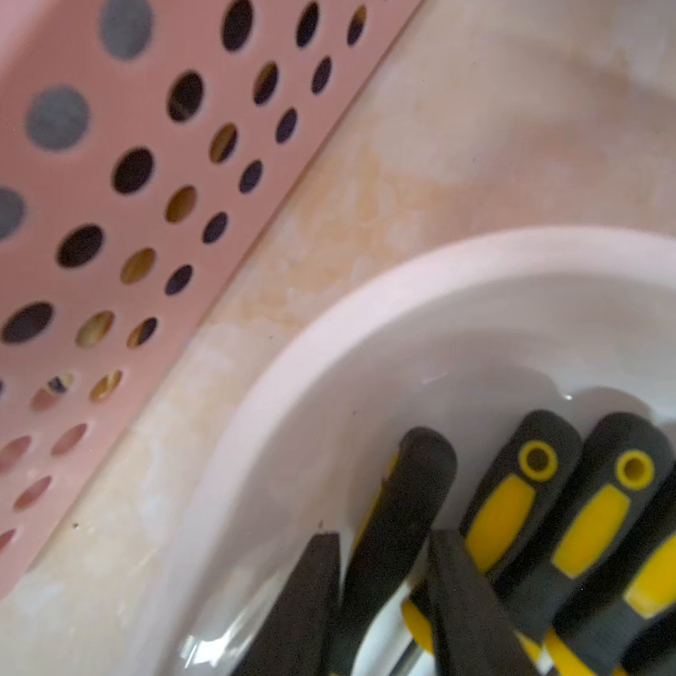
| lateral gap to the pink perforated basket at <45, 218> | left by 0.05m |
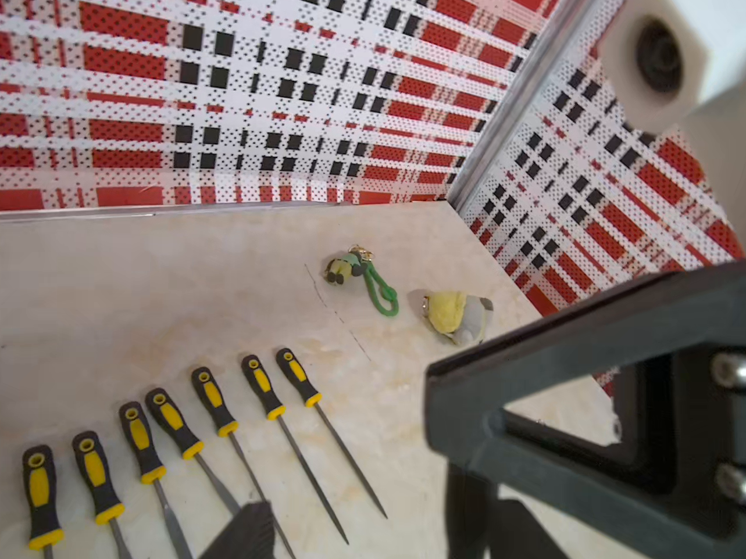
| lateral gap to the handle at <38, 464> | left by 0.23m |
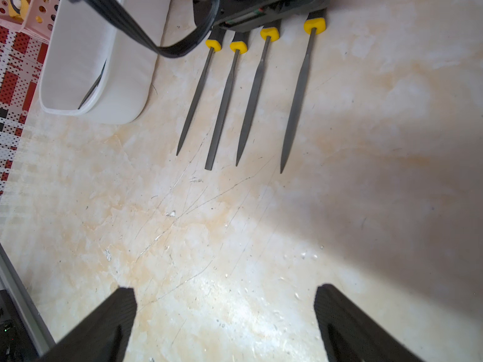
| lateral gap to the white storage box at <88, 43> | left by 0.21m |
